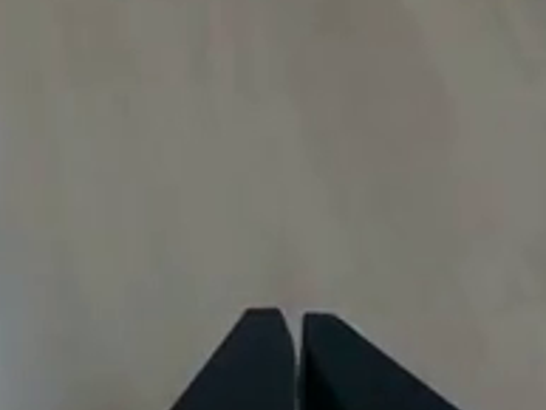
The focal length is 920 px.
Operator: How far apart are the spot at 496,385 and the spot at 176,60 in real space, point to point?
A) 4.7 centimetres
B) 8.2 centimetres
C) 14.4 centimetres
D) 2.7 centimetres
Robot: B
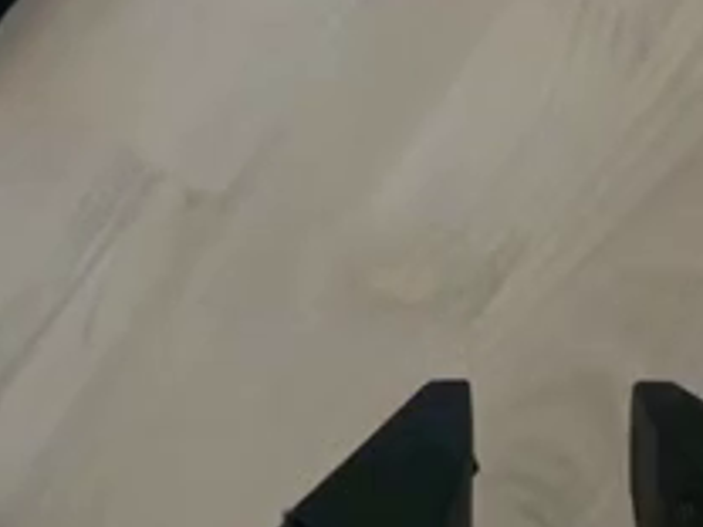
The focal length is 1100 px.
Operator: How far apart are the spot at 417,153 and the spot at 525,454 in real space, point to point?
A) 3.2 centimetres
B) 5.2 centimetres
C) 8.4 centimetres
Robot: C
